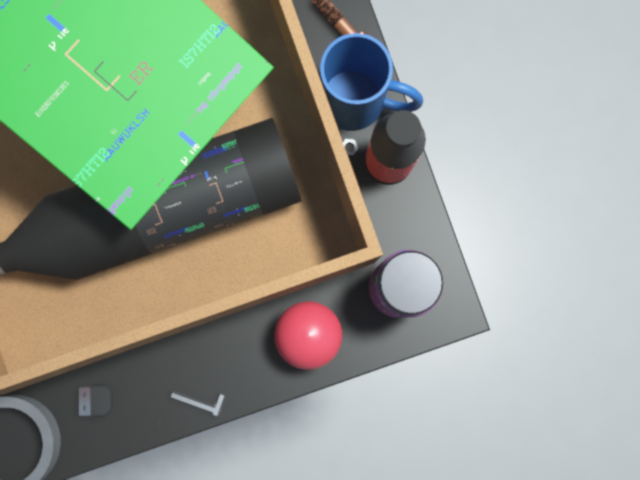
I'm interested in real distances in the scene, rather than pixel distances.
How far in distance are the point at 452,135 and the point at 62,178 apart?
1114 millimetres

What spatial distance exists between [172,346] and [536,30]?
130.0cm

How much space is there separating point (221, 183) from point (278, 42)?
0.192 m

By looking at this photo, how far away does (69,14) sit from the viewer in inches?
27.98

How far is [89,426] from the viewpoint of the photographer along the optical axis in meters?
0.858

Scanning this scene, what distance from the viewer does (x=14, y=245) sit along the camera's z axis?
80.5cm

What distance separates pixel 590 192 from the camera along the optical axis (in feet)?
5.970

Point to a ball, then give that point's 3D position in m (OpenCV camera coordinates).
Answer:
(308, 335), at (-0.011, 0.090, 0.800)

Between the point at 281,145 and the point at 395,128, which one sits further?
the point at 281,145

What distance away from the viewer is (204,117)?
2.427ft

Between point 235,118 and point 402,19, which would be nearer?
point 235,118

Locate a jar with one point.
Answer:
[406,284]

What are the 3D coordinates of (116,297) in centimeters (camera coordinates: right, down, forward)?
(-20.9, 5.9, 86.7)

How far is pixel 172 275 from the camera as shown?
86.9 cm

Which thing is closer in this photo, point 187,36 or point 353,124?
point 187,36

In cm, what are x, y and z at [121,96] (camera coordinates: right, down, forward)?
(-17.0, -12.3, 72.3)

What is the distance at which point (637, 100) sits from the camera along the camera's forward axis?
72.39 inches

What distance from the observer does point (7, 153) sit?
88.1cm

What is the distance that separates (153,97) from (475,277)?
1.191 meters
